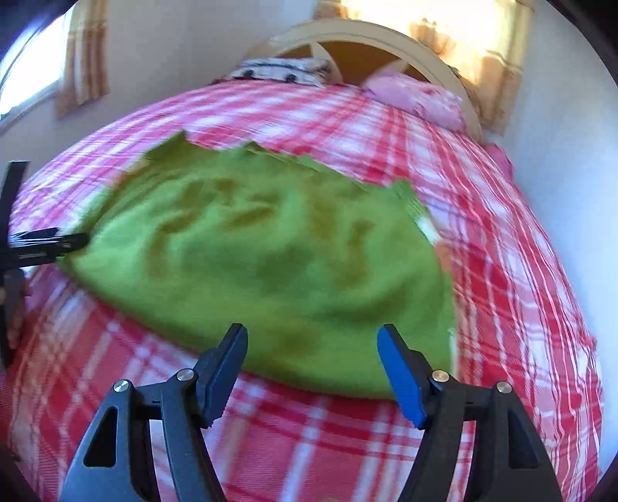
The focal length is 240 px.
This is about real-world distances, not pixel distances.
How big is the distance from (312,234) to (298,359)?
0.364ft

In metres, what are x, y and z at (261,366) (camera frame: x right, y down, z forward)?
(-0.029, 0.059, 0.128)

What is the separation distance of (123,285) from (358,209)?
0.232m

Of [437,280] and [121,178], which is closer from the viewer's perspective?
[437,280]

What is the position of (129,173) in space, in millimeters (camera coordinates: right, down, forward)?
(-245, -123, 234)

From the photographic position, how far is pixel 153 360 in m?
0.123

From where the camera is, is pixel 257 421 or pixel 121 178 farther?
pixel 121 178

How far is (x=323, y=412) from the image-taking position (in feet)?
0.395

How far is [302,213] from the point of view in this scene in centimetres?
22.7

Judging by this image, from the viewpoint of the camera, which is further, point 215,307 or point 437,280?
point 437,280

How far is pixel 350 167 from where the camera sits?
34.5cm

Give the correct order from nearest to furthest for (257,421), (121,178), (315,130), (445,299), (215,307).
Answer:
(257,421) < (215,307) < (445,299) < (121,178) < (315,130)

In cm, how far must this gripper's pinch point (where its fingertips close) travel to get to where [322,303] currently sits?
3.5

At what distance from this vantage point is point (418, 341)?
14.5 cm

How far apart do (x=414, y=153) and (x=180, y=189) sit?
19.49 inches

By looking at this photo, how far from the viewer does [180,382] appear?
64 mm

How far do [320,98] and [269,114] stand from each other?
39.1cm

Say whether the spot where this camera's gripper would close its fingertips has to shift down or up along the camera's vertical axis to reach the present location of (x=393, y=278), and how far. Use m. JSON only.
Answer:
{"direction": "up", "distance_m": 0.026}

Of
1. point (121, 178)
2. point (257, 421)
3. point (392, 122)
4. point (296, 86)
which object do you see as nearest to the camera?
point (257, 421)

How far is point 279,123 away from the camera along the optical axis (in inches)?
18.49

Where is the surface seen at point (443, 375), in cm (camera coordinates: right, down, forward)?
(4.8, 4.0, 6.9)

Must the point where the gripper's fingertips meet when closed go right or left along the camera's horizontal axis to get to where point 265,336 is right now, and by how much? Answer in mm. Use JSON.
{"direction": "left", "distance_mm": 29}

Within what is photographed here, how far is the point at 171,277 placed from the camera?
0.153m

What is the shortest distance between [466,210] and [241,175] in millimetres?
347

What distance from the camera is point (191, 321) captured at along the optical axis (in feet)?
0.458

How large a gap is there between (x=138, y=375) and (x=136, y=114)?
35.72 inches

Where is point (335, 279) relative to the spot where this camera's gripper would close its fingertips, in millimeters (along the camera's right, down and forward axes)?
(18, -26, 48)
